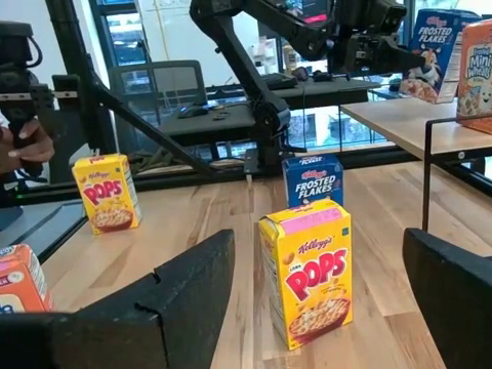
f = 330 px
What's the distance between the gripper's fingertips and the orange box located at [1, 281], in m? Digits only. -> 0.281
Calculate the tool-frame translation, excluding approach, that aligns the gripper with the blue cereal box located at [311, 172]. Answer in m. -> right: 0.014, then down: 0.079
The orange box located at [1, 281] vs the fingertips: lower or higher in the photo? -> lower
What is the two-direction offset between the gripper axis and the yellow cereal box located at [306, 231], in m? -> right: 0.002, then down: 0.076
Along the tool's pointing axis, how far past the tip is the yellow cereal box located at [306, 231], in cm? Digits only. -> 14.8
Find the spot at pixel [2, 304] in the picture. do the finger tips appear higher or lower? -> higher
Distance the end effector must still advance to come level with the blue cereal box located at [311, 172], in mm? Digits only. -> 310
